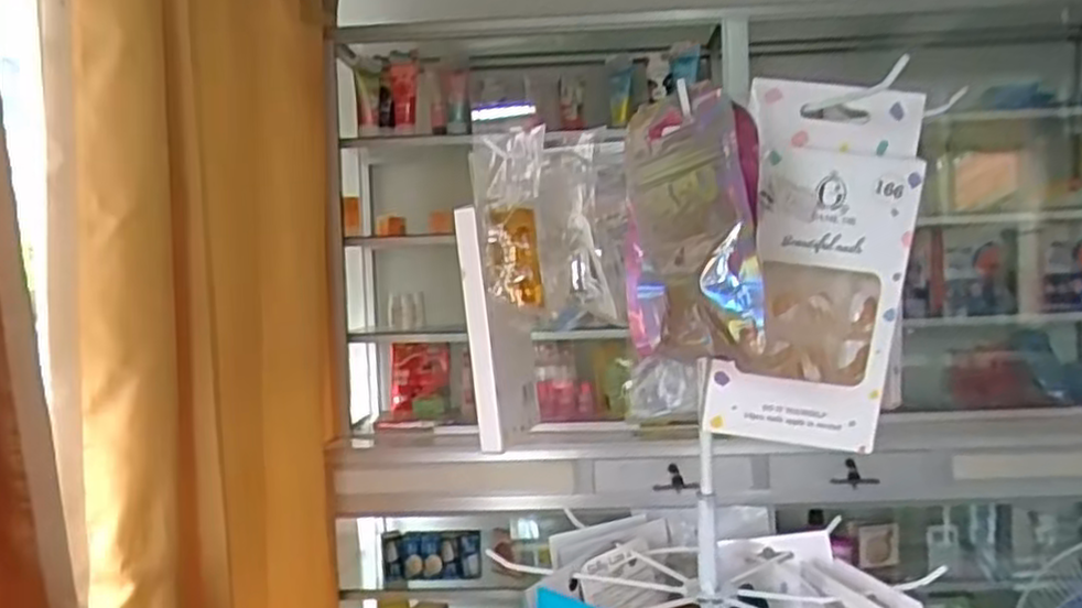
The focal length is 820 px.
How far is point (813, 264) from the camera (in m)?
0.32
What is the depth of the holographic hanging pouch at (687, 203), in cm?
30.2
